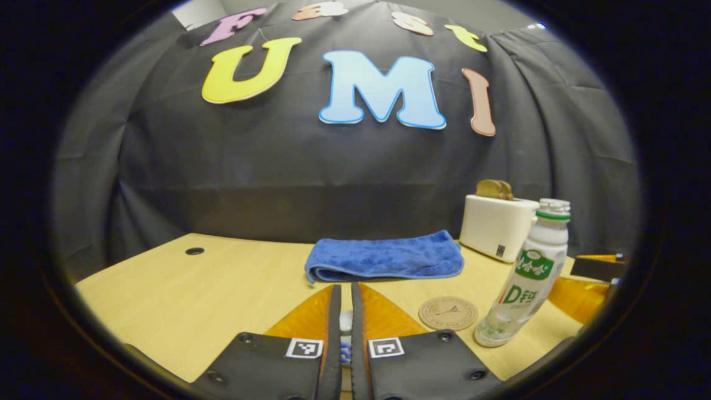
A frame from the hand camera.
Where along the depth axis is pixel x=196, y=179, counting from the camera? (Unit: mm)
~513 millimetres
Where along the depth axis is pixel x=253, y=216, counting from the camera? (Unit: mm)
~576 millimetres
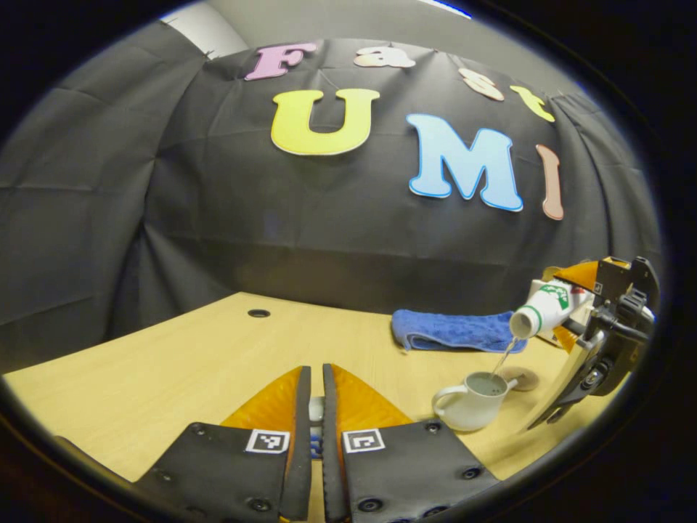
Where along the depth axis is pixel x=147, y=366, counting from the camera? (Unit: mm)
~210 millimetres
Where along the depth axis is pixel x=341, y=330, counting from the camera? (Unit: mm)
~543 millimetres
